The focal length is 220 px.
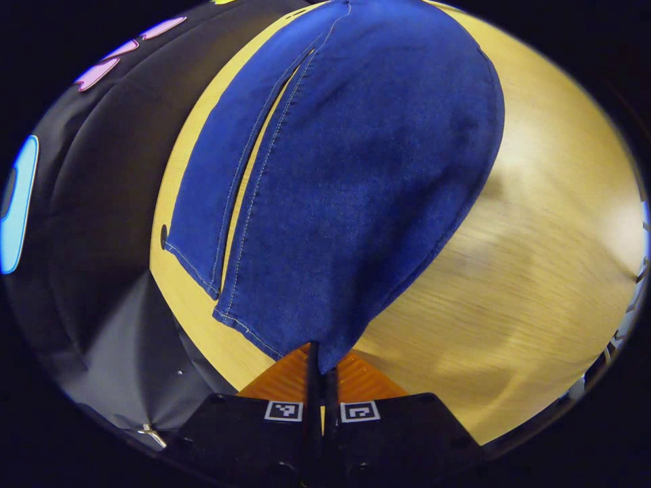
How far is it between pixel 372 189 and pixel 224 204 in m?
0.166

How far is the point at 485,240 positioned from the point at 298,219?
116mm

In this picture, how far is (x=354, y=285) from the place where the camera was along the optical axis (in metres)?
0.121

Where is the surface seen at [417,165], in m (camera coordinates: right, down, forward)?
(0.048, -0.046, 0.099)

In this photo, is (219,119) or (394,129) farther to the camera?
(219,119)

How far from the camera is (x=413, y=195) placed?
0.102 meters

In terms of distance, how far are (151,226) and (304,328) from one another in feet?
1.956

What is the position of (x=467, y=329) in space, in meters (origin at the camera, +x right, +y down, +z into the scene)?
(0.074, 0.050, 0.087)

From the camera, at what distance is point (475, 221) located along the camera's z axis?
88 millimetres

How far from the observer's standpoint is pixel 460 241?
0.303 ft

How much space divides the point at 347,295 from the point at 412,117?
0.125 m

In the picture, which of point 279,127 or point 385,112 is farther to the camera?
point 279,127

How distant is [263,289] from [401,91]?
0.635 ft

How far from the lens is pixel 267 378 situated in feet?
0.266

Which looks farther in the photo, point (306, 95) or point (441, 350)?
point (306, 95)

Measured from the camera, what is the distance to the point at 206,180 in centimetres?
23.9

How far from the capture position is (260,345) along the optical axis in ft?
0.561

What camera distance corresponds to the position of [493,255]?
0.270 ft

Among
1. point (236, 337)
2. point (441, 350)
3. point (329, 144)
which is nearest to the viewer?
point (441, 350)

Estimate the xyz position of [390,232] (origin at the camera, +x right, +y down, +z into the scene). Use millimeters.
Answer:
(34, -7, 110)

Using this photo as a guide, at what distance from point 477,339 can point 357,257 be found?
0.087 metres

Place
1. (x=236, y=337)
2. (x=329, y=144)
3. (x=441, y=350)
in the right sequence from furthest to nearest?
1. (x=236, y=337)
2. (x=329, y=144)
3. (x=441, y=350)

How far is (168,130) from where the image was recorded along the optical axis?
37.9cm
